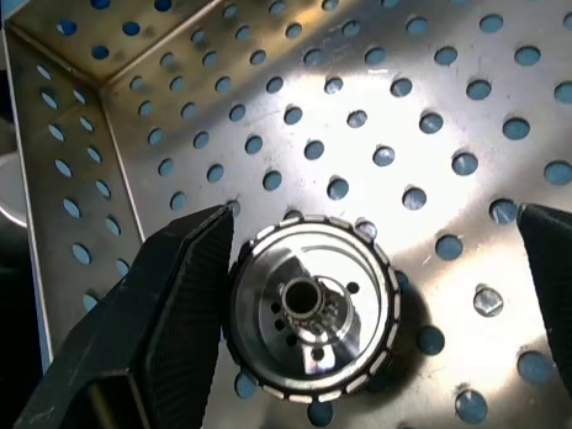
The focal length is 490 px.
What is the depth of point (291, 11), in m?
0.17
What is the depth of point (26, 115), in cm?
15.1
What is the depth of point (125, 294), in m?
0.07
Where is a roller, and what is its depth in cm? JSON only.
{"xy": [312, 321], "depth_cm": 9.1}
